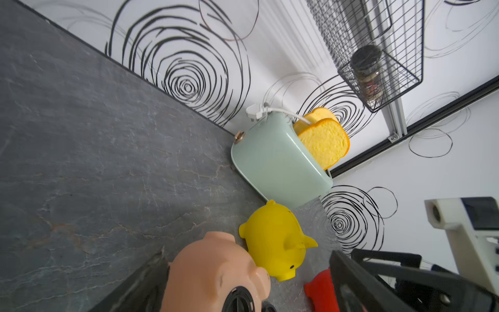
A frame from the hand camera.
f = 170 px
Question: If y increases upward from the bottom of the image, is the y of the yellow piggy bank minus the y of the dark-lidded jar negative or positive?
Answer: negative

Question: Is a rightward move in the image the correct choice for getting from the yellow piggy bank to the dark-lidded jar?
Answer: yes

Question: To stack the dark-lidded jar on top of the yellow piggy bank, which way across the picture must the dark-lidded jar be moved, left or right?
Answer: left

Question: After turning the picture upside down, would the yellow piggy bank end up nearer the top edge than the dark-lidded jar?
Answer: yes

